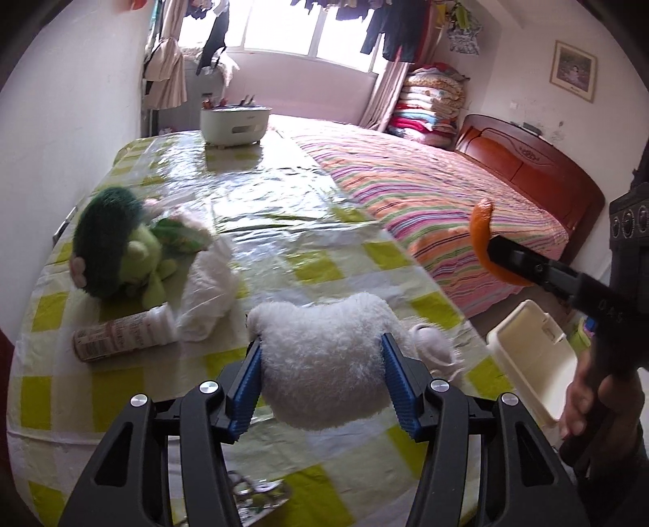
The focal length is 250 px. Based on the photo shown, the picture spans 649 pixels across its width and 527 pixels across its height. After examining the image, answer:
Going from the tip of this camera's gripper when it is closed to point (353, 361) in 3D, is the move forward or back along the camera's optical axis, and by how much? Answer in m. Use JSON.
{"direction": "back", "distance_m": 0.023}

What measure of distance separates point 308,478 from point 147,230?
10.01 inches

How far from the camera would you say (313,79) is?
208.9cm

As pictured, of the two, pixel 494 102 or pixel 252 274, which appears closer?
pixel 252 274

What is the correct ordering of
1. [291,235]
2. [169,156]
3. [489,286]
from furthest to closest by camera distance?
[489,286] → [169,156] → [291,235]

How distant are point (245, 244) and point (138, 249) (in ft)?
0.465

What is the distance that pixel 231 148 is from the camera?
23.47 inches

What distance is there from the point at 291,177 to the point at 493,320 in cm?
108.2

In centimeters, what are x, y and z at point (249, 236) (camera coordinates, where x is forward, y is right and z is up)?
(31.1, -9.7, 5.1)

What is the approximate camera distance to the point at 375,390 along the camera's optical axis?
10.5cm

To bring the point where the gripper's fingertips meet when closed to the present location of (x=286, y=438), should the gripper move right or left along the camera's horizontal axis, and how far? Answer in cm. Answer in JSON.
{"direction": "left", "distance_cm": 2.6}

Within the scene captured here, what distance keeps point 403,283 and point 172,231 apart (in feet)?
0.902

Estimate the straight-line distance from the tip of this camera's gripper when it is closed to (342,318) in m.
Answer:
0.019

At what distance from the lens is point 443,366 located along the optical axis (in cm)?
17.0

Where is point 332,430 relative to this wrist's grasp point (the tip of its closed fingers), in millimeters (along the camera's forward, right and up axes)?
(26, 6, -79)

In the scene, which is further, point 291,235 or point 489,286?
point 489,286

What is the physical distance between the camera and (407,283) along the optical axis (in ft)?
0.991

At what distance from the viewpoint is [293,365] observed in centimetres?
10.2

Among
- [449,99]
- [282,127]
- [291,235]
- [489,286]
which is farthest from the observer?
[449,99]

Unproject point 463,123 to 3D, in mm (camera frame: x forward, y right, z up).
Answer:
(2037, 1518, 1661)

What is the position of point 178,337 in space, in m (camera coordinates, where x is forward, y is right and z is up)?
(0.179, -0.122, -0.053)

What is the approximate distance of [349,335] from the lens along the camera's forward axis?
11.4 centimetres

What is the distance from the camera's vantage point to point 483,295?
2.367 feet

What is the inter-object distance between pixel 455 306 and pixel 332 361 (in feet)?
0.803

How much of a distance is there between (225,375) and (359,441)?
0.124m

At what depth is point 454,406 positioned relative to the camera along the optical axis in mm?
63

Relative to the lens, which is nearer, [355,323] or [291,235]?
[355,323]
